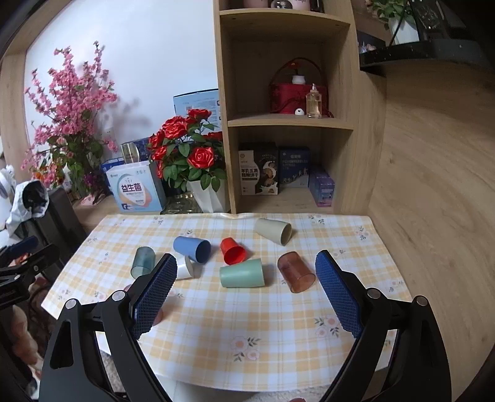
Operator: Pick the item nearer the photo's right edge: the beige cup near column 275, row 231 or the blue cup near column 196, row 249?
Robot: the beige cup
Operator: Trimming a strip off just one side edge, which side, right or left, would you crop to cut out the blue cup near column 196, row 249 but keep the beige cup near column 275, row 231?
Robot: left
